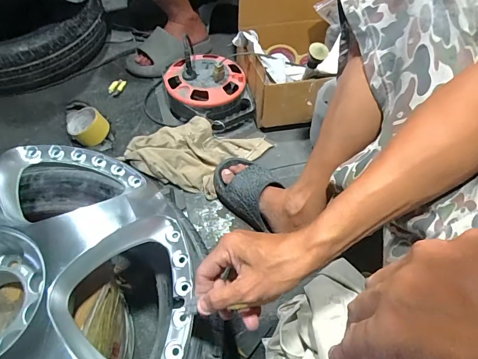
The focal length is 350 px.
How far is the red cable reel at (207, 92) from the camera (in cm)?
89.6
